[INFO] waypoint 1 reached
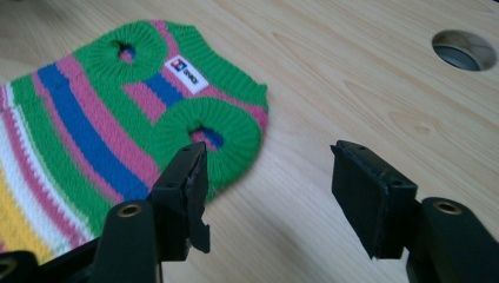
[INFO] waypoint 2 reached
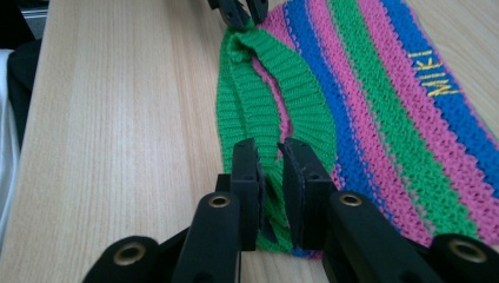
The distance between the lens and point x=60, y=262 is 4.6 inches.
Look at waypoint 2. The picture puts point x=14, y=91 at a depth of 7.1 inches.
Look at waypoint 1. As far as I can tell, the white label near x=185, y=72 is 7.5 inches from the camera.
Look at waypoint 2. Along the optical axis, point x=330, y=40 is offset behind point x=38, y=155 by 1.5 inches.
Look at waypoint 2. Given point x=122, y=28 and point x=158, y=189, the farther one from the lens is point x=122, y=28.
